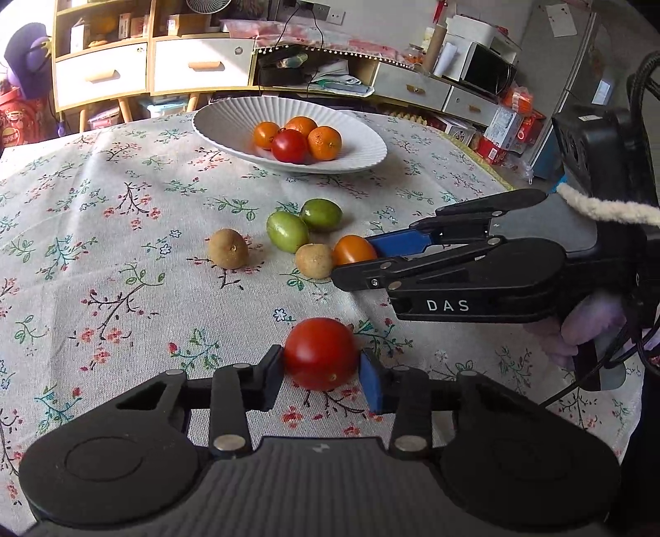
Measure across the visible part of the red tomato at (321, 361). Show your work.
Real span ≈ 3.5 cm
Edges: (321, 317), (321, 390)
Span in pixels = 390 − 317 = 73 px
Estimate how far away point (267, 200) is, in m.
0.25
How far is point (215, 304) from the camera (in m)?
0.18
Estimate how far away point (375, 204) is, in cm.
28.5
